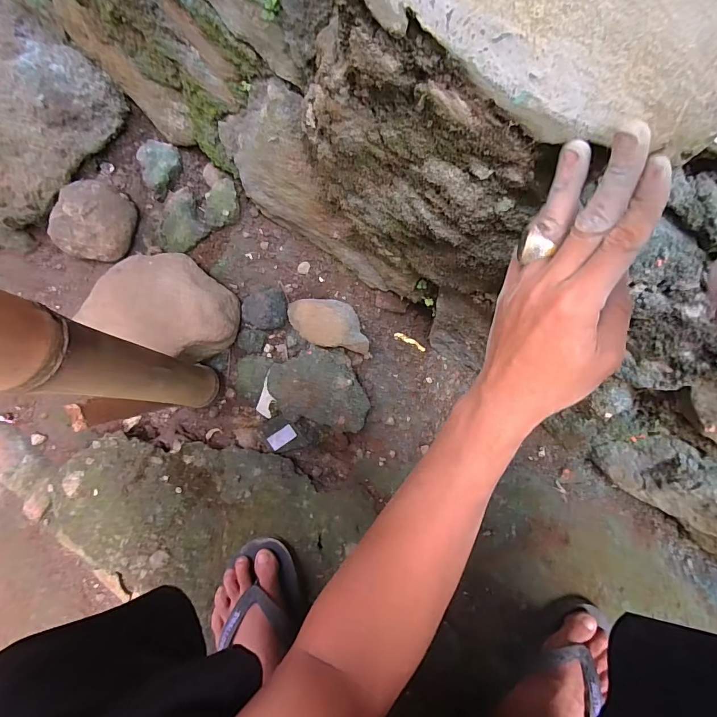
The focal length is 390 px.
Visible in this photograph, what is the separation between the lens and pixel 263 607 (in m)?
0.499

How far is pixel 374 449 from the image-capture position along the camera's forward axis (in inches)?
24.05

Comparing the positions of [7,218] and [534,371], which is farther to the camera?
[7,218]

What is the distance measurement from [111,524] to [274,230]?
52.2cm

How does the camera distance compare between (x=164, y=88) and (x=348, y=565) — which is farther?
(x=164, y=88)

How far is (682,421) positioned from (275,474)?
51.3cm

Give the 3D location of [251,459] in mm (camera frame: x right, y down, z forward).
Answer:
(-161, 152, 590)

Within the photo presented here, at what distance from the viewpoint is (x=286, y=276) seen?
2.169ft

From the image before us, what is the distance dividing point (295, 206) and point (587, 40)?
43.6 centimetres

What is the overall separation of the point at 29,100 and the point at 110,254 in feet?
0.946

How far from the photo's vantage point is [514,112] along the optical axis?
235mm

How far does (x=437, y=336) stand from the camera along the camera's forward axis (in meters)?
0.593

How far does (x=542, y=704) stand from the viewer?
0.465 m

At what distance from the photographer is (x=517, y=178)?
10.94 inches

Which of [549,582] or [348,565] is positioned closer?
[348,565]

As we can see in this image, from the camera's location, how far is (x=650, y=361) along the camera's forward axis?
1.261 feet

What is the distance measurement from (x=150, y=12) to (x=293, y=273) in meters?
0.365

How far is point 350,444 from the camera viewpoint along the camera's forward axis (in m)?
0.618

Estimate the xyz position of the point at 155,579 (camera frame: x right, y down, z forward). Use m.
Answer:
(-0.286, 0.311, 0.551)

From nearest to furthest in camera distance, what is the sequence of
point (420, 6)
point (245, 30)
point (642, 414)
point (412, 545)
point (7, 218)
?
point (420, 6)
point (412, 545)
point (245, 30)
point (642, 414)
point (7, 218)

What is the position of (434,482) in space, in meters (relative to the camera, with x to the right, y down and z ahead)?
(0.054, 0.088, 0.277)

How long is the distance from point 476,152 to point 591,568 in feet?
1.942

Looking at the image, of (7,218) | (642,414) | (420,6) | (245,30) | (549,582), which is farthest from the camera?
(7,218)
